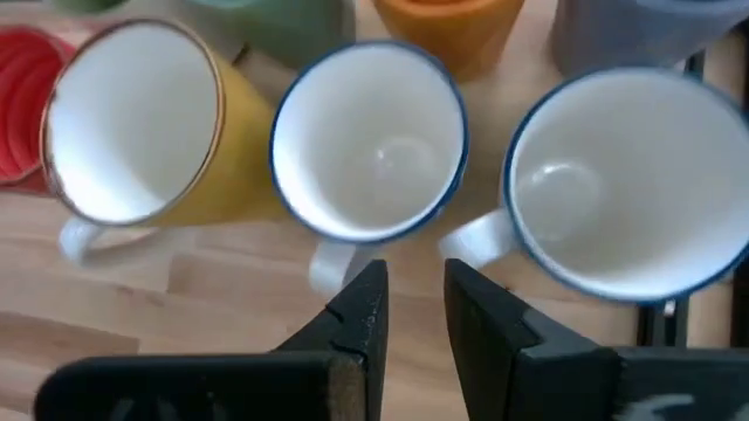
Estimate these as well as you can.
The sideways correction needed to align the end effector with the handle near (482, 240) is 1 inch to the right.
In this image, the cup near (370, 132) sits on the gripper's left.
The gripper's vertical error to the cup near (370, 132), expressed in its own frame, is 0.020 m up.
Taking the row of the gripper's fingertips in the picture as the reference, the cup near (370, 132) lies above it.
